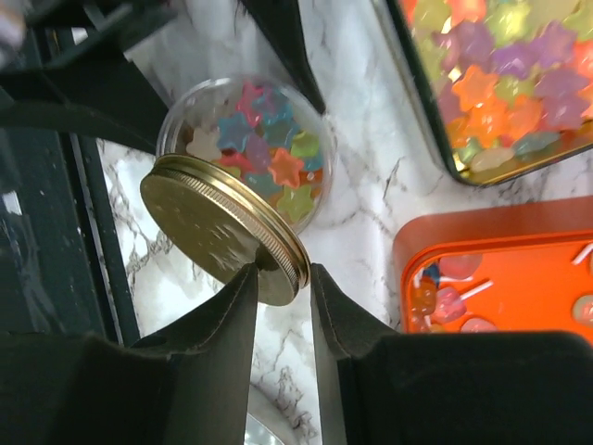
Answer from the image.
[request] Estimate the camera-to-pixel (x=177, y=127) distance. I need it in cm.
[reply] 17.5 cm
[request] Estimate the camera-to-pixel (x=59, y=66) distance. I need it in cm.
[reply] 15.1 cm
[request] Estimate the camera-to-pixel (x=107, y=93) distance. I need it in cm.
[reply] 16.6 cm
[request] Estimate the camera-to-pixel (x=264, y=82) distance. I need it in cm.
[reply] 17.9 cm
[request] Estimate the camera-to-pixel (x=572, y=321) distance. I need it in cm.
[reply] 22.0 cm
